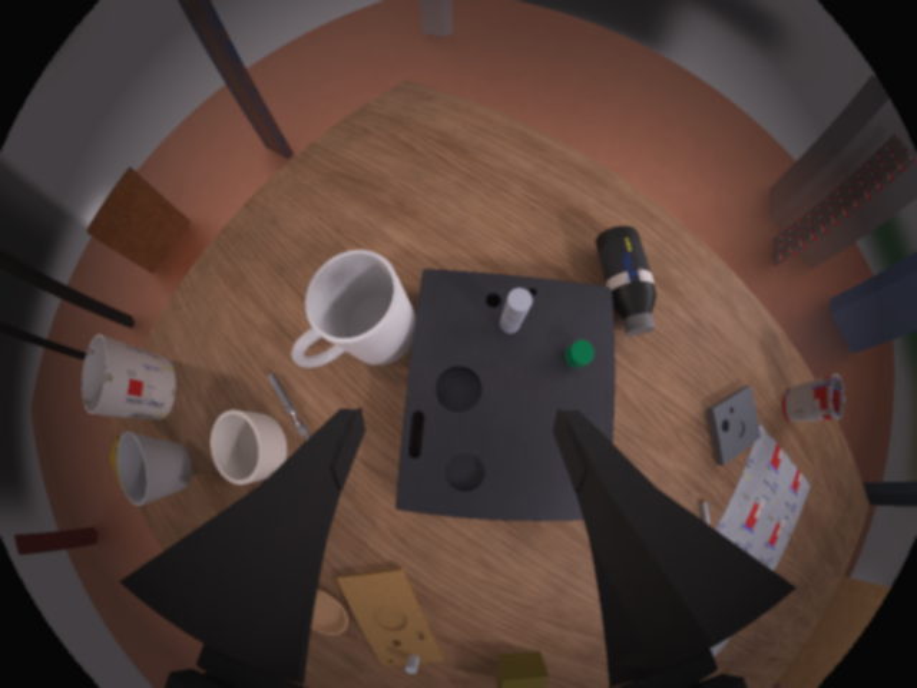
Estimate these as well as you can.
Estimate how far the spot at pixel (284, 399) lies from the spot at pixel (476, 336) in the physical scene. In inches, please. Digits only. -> 7.6
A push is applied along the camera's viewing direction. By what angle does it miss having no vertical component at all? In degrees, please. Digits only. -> 76
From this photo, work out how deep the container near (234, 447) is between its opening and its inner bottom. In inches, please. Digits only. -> 1.6
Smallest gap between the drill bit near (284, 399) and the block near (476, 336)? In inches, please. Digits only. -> 3.4
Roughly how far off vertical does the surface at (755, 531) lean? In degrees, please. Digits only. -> 90
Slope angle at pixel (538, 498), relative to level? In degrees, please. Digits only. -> 0
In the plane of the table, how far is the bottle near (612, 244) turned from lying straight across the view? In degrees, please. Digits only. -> 87
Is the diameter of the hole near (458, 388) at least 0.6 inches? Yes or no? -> Yes
